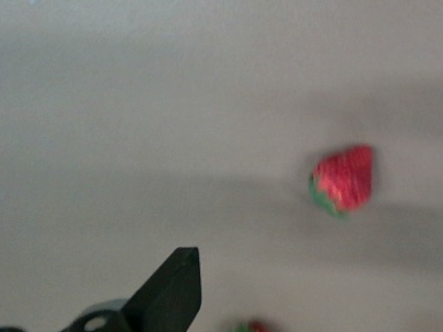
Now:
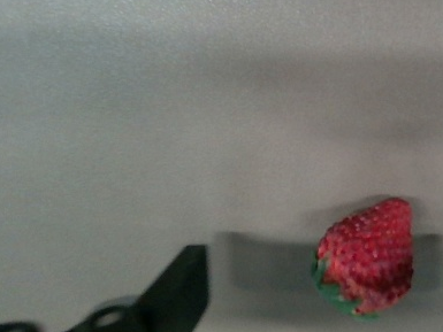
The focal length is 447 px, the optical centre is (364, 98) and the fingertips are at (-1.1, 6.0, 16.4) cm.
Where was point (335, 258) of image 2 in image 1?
[325, 176]
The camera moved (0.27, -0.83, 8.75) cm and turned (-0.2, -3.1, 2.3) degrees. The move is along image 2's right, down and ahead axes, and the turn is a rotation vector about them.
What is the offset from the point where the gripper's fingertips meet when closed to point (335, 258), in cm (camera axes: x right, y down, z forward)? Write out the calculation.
Match in image 1: (325, 176)
Lens distortion: small
With the camera's turn undone = (325, 176) rotated by (0.2, 3.1, -2.3) degrees = (352, 175)
Shift in y = 175 − 258 = -83 px
Pixels from centre = 175 − 98 = 77 px
Depth = (focal length × move down − pixels from centre × move ahead) / shift = (447 × (-0.83) − 77 × 8.75) / (-83) = (-371.01 − 673.75) / (-83) = -1044.76 / (-83) = 12.6 cm
Right of the camera = (x − centre x) × depth / focal length = (335 − 364) × 12.6 / 447 = -0.8 cm
Down from the camera = (y − centre y) × depth / focal length = (258 − 98) × 12.6 / 447 = 4.5 cm
Offset = (right, down, depth) − fingertips = (-0.8, 4.5, 12.6) − (-1.1, 6.0, 16.4) = (0.3, -1.5, -3.8) cm
Between the fingers? no
